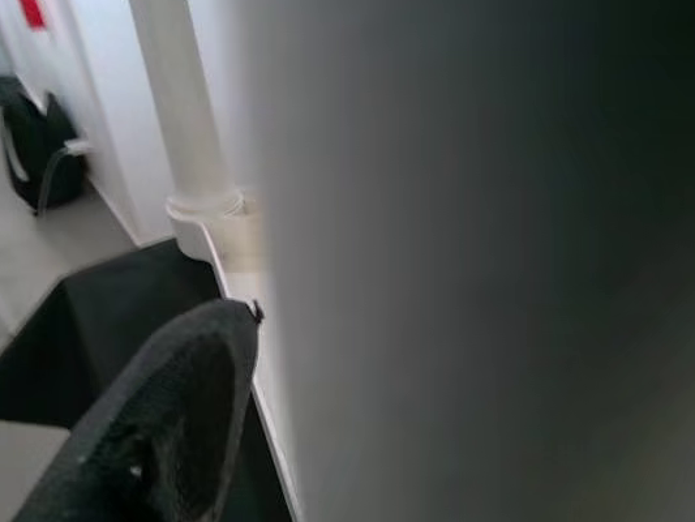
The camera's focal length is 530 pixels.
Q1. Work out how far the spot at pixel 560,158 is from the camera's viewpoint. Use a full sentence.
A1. Seen from the camera, the spot at pixel 560,158 lies at a depth of 87 mm.

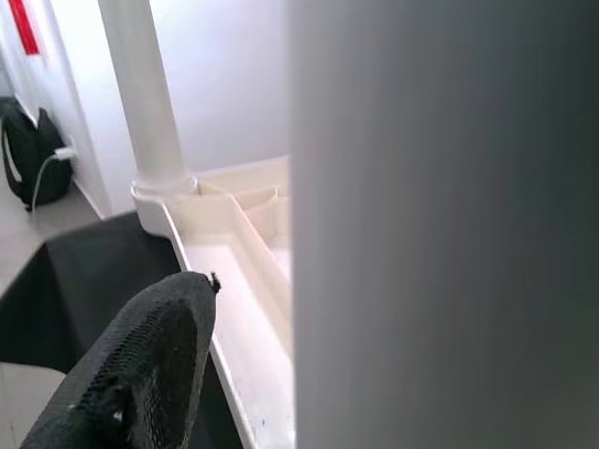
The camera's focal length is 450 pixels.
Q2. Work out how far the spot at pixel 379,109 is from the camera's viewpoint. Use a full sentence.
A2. Seen from the camera, the spot at pixel 379,109 lies at a depth of 62 mm.

